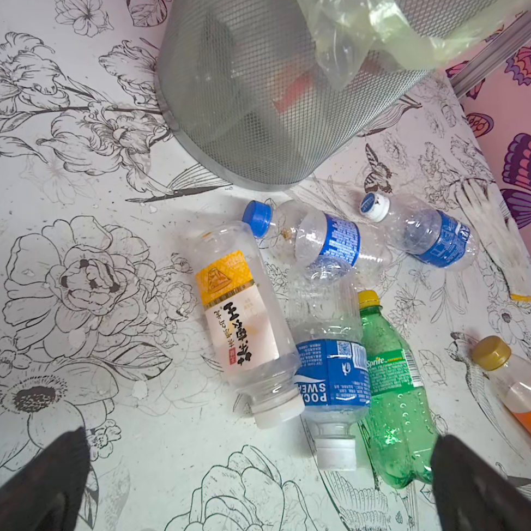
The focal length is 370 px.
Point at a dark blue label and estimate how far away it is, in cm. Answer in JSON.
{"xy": [331, 377], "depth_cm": 28.6}
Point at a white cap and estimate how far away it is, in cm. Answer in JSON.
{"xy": [335, 450], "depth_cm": 27.7}
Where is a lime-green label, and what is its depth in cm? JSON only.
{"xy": [393, 368], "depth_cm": 32.2}
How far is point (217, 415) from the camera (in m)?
0.288
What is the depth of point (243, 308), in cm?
28.1
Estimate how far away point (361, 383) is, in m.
0.289
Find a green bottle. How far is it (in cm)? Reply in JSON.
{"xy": [397, 427], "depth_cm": 31.1}
